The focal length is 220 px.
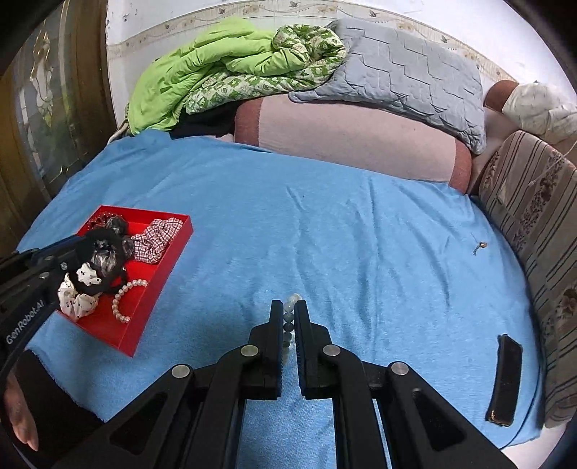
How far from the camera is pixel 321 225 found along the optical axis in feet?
1.269

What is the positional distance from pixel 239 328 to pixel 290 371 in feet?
0.256

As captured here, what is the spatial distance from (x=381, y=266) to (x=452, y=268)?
161 millimetres

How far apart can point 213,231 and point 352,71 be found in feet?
1.840

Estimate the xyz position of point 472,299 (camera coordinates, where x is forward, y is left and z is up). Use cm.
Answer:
(28.0, -33.3, -9.1)

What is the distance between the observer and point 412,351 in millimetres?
231

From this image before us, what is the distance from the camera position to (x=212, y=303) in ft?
0.881

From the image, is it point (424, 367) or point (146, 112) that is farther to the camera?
point (146, 112)

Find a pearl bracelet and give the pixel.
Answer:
[123,296]

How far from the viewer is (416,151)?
52.0cm

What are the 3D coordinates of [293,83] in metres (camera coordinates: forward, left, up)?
(0.507, -0.023, 0.475)

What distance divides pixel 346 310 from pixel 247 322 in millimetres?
127

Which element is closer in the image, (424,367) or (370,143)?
(424,367)

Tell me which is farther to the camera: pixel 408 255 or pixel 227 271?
pixel 408 255

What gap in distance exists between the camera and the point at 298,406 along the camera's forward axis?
188 mm

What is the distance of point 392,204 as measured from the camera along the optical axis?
0.450m

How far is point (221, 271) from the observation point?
1.002 feet

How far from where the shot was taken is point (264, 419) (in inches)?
6.93
